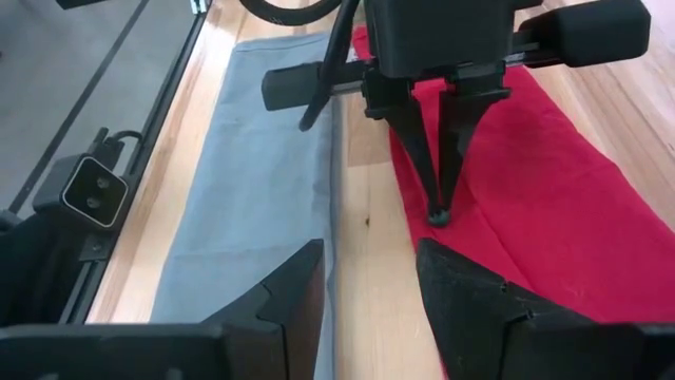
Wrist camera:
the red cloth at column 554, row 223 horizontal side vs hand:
right
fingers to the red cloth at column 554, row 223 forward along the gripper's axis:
8.5 cm
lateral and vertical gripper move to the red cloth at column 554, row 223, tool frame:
right 11.6 cm, then down 3.2 cm
